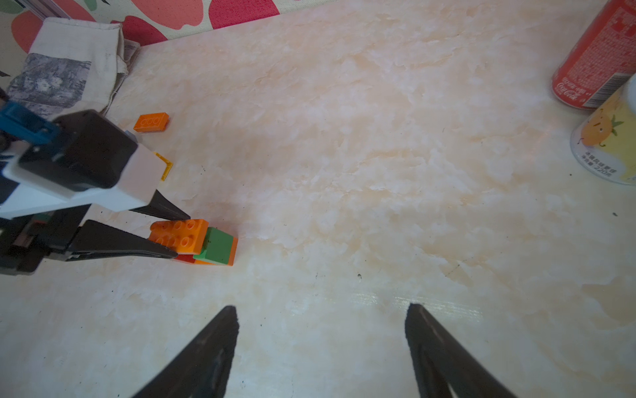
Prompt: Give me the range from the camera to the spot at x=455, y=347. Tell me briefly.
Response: The depth of the spot at x=455, y=347 is 2.9 inches.

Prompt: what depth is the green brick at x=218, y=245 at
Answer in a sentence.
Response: In this image, the depth of the green brick at x=218, y=245 is roughly 9.8 inches.

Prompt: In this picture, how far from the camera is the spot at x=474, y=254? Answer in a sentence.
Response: The photo places the spot at x=474, y=254 at a depth of 8.4 inches.

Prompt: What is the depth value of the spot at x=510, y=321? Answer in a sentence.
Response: The camera is separated from the spot at x=510, y=321 by 7.4 inches.

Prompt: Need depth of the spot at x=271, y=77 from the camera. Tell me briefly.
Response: The spot at x=271, y=77 sits 15.9 inches from the camera.

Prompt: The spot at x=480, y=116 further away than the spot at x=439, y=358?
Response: Yes

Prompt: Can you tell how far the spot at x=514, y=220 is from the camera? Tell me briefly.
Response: The depth of the spot at x=514, y=220 is 8.6 inches.

